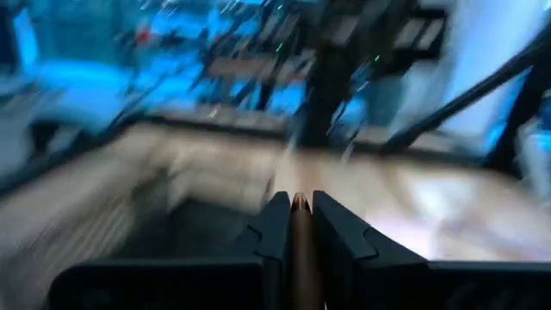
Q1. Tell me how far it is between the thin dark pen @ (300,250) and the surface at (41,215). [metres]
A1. 0.321 m

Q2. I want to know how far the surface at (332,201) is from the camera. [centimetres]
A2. 9.4 cm

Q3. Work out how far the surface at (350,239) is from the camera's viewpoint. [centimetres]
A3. 6.8 cm

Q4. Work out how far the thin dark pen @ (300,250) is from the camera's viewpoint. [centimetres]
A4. 8.1 cm

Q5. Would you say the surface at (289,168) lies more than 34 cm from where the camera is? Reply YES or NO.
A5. YES

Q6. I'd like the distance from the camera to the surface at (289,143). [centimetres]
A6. 53.4 cm

